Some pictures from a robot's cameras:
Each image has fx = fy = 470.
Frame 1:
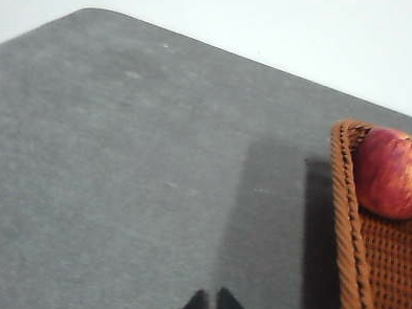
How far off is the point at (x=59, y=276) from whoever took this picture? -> Roughly 26.1 cm.
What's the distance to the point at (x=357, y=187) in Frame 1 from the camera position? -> Roughly 39.0 cm.
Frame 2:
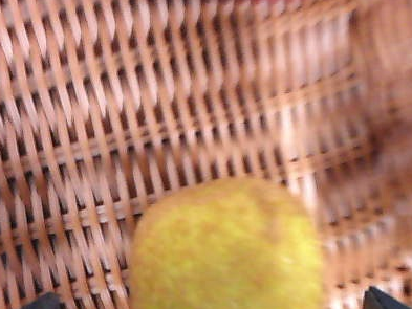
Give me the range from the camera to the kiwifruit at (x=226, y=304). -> Depth: 10.3 cm.
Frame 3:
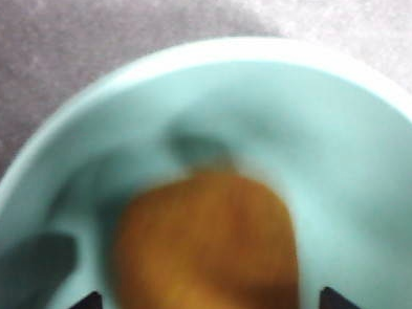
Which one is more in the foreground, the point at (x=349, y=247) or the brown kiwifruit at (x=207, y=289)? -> The brown kiwifruit at (x=207, y=289) is closer.
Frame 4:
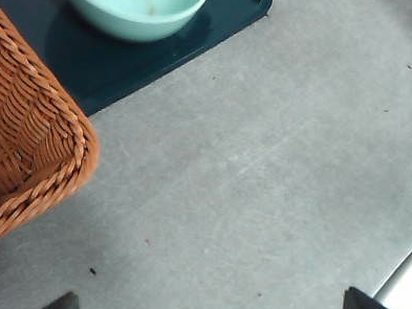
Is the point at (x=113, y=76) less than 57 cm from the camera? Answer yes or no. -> Yes
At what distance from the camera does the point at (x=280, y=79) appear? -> Its depth is about 44.7 cm.
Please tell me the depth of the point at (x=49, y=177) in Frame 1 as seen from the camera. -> That's 33.5 cm.
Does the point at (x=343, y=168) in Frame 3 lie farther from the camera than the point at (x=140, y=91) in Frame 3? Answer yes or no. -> Yes
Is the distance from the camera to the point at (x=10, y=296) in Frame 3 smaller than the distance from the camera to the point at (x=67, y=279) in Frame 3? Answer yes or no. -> Yes
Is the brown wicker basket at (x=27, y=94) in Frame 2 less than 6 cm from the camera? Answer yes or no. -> No
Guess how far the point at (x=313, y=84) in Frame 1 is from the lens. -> About 70.4 cm from the camera.
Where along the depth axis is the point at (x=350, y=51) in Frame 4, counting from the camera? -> The depth is 49.5 cm.
